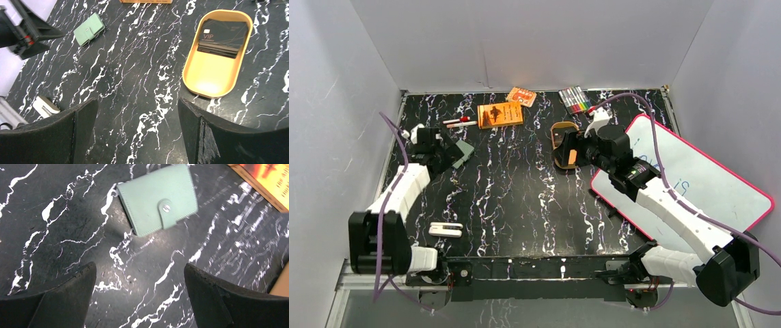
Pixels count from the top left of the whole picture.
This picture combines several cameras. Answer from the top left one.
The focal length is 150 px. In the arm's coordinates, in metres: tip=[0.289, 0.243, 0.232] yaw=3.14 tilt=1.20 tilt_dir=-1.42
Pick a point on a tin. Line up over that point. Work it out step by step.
Tin: at (208, 83)
Spot straight below the gripper: (175, 116)
Error right in the image ≈ 0.078 m
Error up in the image ≈ 0.067 m
Image right, in the arm's axes = (cos(yaw), sin(yaw)) = (cos(3.14), sin(3.14)) = (-1.000, 0.002)
Image up, in the arm's axes = (-sin(yaw), cos(yaw)) = (-0.002, -1.000)
Move = error right × image right + error up × image up = 0.078 × (-1.000, 0.002) + 0.067 × (-0.002, -1.000) = (-0.078, -0.067) m
New position = tip + move = (0.289, 0.243) + (-0.078, -0.067) = (0.211, 0.176) m
Distance to move = √((-0.078)² + (-0.067)²) = 0.103 m
Lined up to begin with (within 0.02 m)? 0.103 ≥ 0.02, so no
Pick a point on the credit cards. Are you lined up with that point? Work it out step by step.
Credit cards: at (223, 35)
Spot straight below the gripper: (175, 116)
Error right in the image ≈ 0.121 m
Error up in the image ≈ 0.160 m
Image right, in the arm's axes = (cos(yaw), sin(yaw)) = (cos(3.14), sin(3.14)) = (-1.000, 0.002)
Image up, in the arm's axes = (-sin(yaw), cos(yaw)) = (-0.002, -1.000)
Move = error right × image right + error up × image up = 0.121 × (-1.000, 0.002) + 0.160 × (-0.002, -1.000) = (-0.121, -0.160) m
New position = tip + move = (0.289, 0.243) + (-0.121, -0.160) = (0.168, 0.083) m
Distance to move = √((-0.121)² + (-0.160)²) = 0.201 m
Lined up (within 0.02 m)? 0.201 ≥ 0.02, so no
